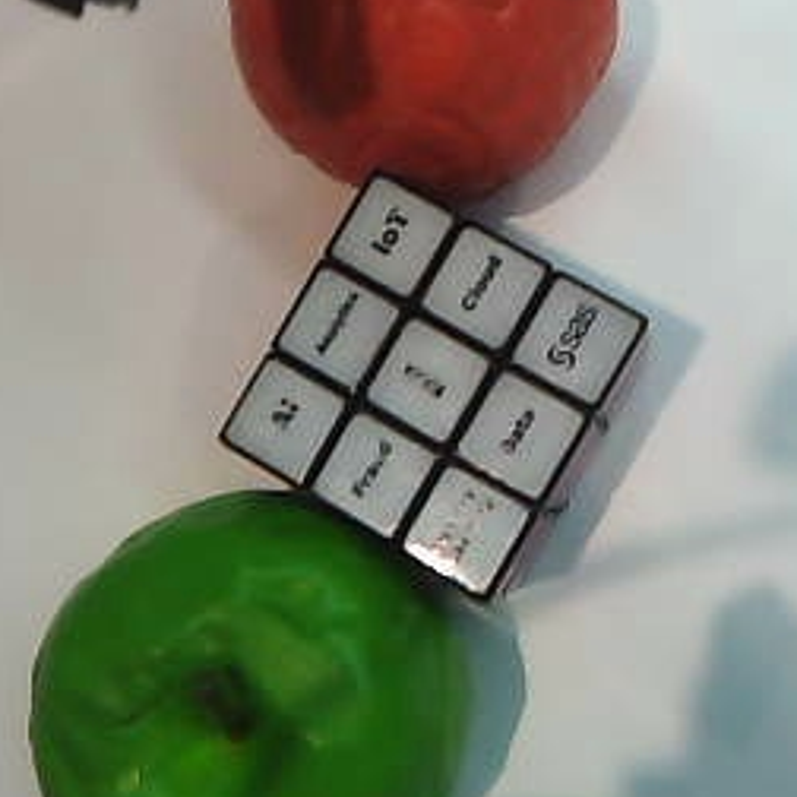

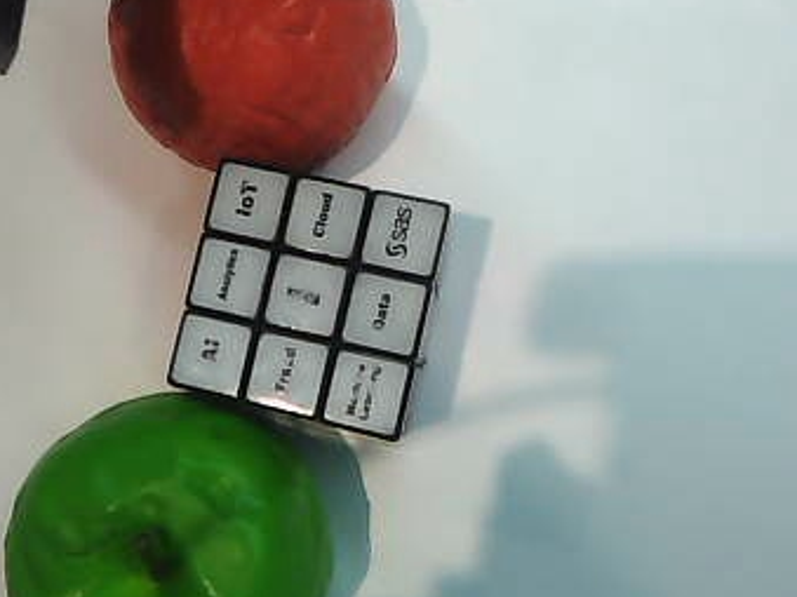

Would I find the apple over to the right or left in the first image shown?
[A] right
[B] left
[B] left
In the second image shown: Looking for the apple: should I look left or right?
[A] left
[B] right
[A] left
